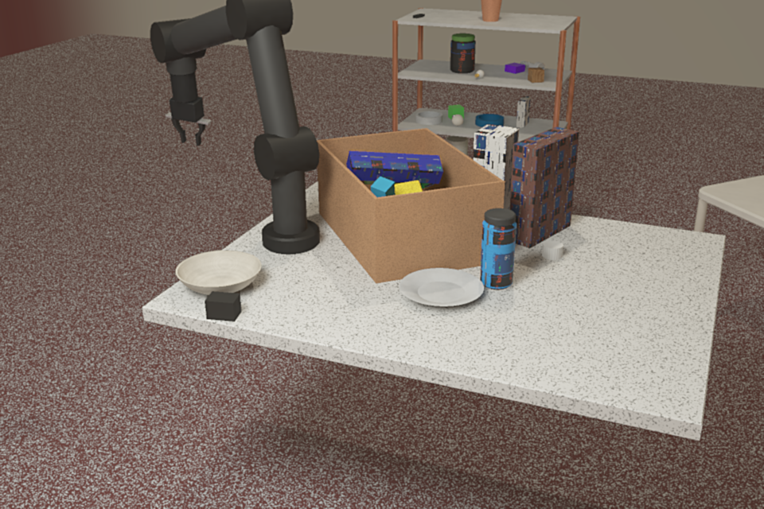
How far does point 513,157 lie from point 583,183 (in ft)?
7.950

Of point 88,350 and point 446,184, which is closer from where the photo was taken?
point 446,184

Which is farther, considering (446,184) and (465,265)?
(446,184)

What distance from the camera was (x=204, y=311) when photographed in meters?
1.535

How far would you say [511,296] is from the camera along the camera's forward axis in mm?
1581

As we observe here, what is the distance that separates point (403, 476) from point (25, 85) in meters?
4.759

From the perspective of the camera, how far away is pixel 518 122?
9.719 ft

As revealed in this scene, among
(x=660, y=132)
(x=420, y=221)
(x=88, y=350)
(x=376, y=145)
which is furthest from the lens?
(x=660, y=132)

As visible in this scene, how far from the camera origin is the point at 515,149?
1719mm

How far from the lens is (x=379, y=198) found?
1.563 m

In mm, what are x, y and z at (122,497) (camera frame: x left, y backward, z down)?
(620, -2080, 582)

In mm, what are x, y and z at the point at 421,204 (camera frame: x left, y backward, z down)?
(-72, -1597, -91)

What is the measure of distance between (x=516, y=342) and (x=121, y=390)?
1.461 metres

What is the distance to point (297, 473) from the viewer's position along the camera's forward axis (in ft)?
7.075

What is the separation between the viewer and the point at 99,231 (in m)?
3.556

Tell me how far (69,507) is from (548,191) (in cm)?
132.9

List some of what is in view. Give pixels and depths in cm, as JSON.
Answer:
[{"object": "box", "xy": [395, 166], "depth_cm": 178.7}, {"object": "cube", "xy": [383, 188], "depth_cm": 169.2}]

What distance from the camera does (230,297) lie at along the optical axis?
150.5cm
